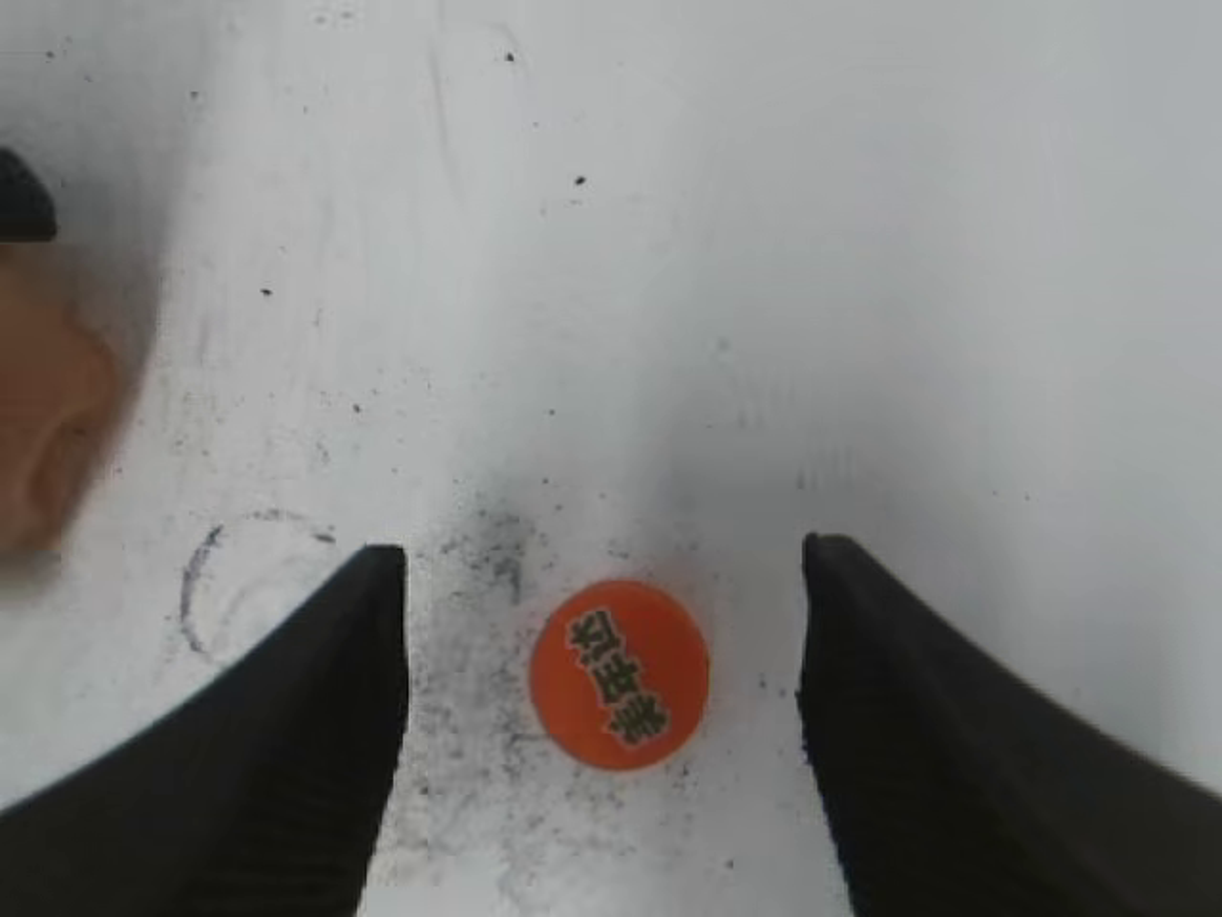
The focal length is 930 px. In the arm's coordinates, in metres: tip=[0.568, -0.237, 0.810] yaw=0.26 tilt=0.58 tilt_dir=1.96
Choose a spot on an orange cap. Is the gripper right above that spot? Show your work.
Orange cap: pixel (621, 654)
Spot straight below the gripper: (618, 609)
Gap right in the picture ≈ 0.000 m
Gap up in the picture ≈ -0.006 m
Picture right, in the arm's axes = (cos(yaw), sin(yaw)) = (cos(0.26), sin(0.26)) = (0.966, 0.257)
Picture up, in the arm's axes = (-sin(yaw), cos(yaw)) = (-0.257, 0.966)
Move = gap right × picture right + gap up × picture up = 0.000 × (0.966, 0.257) + (-0.006) × (-0.257, 0.966) = (0.002, -0.006) m
New position = tip + move = (0.568, -0.237) + (0.002, -0.006) = (0.570, -0.243) m
Distance to move = √(0.002² + (-0.006)²) = 0.006 m
Lined up (within 0.02 m)? 0.006 < 0.02, so yes
